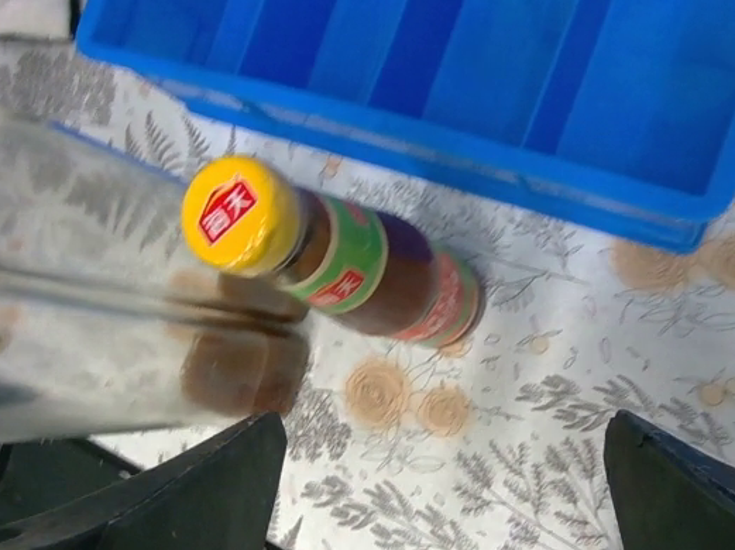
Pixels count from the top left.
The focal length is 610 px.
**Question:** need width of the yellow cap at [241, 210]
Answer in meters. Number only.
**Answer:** 0.034

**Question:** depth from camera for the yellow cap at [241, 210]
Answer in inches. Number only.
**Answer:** 6.5

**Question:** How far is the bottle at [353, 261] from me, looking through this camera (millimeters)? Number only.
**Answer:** 205

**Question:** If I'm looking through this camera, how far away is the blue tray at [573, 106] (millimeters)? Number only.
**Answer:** 326

